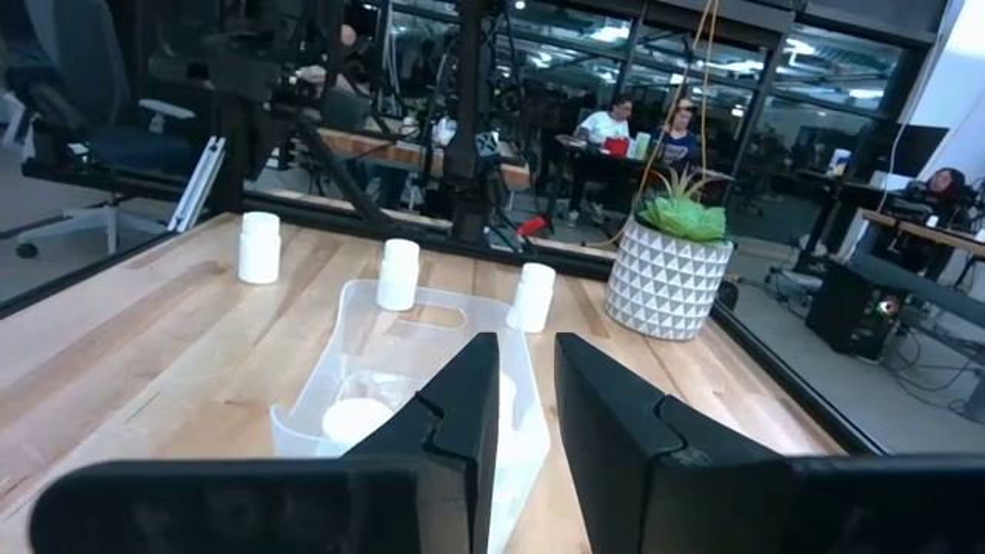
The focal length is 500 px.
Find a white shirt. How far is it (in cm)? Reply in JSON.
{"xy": [604, 128], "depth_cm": 351.5}
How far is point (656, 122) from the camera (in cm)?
387.3
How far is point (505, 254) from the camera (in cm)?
76.1
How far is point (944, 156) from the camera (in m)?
2.580
